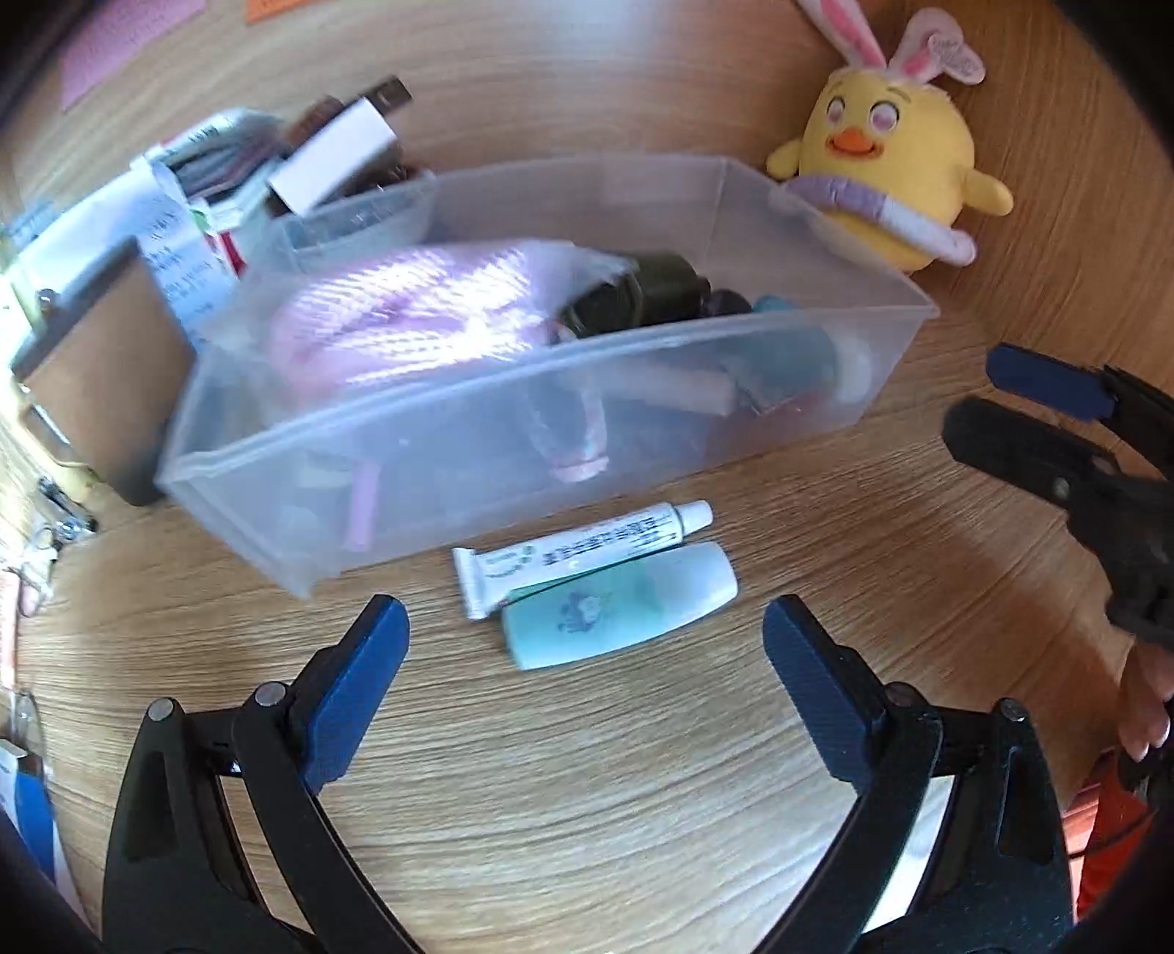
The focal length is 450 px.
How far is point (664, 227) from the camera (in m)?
0.24
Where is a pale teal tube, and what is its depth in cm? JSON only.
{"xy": [624, 609], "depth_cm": 12.7}
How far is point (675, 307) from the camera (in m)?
0.17
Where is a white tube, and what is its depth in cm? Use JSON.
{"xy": [587, 550], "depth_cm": 13.7}
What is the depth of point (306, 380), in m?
0.07
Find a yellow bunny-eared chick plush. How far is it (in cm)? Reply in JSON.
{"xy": [888, 147], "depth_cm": 19.0}
